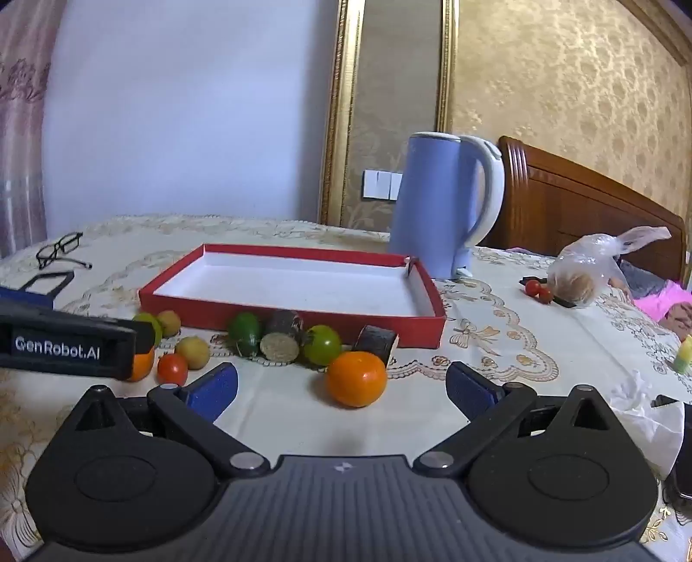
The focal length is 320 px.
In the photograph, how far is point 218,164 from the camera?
1.000m

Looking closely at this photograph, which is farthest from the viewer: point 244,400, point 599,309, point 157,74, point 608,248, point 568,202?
point 568,202

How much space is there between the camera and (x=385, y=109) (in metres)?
0.917

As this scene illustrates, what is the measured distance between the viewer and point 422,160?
0.464m

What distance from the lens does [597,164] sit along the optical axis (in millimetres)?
1091

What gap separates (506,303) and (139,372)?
17.87 inches

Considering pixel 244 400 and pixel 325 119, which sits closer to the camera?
pixel 244 400

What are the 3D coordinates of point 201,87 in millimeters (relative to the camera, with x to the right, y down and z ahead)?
(-486, -697, 889)

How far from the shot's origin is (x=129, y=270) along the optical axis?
0.425m

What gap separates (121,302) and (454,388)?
14.81 inches

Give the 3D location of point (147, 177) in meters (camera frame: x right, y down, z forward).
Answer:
(-0.702, -0.402, 0.975)

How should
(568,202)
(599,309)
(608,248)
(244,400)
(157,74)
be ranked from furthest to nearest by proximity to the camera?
(568,202) > (157,74) > (599,309) > (608,248) > (244,400)

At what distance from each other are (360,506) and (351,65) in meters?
1.073

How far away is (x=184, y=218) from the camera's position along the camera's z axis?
77.8 cm

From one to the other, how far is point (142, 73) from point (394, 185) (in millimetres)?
1026

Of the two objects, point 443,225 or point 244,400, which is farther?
point 443,225

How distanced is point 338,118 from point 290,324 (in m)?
0.833

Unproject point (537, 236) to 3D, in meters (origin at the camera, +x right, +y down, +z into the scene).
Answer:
(0.731, -0.192, 1.041)

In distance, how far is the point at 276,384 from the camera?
0.797 feet

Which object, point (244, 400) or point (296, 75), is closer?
point (244, 400)

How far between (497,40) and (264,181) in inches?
42.24

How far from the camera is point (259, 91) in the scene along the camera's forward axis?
92.6 cm

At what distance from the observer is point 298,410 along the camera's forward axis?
0.218 meters
